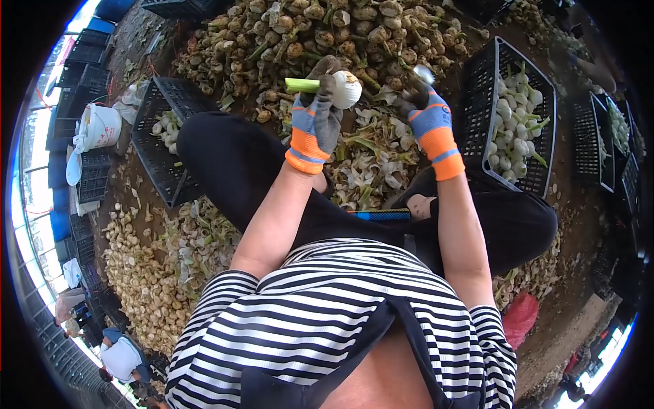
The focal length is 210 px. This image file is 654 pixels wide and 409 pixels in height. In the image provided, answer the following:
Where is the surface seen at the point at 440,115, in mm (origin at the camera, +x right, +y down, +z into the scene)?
(158, -140, 256)

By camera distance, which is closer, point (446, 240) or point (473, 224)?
point (473, 224)

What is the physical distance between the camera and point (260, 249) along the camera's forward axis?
310 millimetres

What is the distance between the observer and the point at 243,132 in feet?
0.97

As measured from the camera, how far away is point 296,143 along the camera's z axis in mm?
276

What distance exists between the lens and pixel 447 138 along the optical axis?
0.26 meters

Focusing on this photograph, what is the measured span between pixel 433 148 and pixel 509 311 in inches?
35.23

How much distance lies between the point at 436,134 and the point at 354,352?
11.22 inches

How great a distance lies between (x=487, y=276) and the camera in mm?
259

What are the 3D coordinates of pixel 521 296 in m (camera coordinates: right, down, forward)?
(0.861, 0.391, 0.597)

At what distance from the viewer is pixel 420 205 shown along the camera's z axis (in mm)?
514

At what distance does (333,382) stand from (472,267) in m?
0.28

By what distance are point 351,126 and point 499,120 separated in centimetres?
46.9

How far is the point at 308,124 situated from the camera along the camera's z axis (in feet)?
0.83

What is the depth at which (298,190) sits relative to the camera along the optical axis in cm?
30.8

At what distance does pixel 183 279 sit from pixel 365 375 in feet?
2.97

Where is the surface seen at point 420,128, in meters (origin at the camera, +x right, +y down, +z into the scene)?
(0.128, -0.121, 0.273)

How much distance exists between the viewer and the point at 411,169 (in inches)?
24.07

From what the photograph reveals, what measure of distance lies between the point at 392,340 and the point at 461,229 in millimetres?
209
